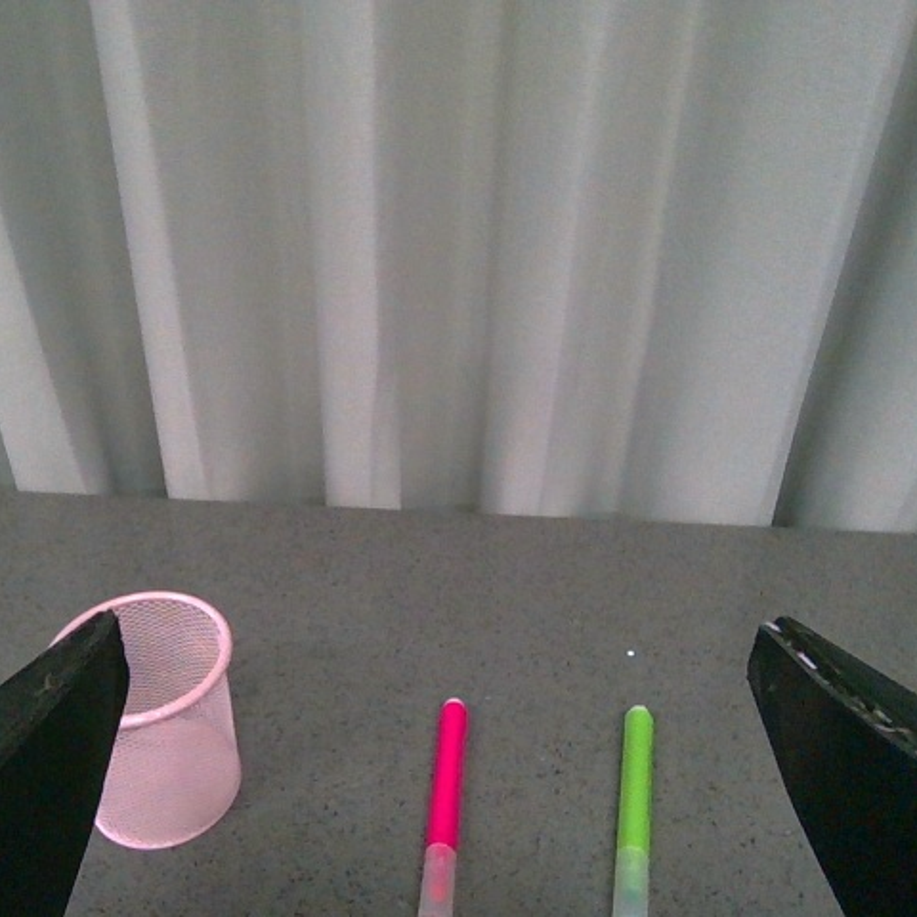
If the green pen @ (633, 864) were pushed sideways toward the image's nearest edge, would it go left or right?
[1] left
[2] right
2
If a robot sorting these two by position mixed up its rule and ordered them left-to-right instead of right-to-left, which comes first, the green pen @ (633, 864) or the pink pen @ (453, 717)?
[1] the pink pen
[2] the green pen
1
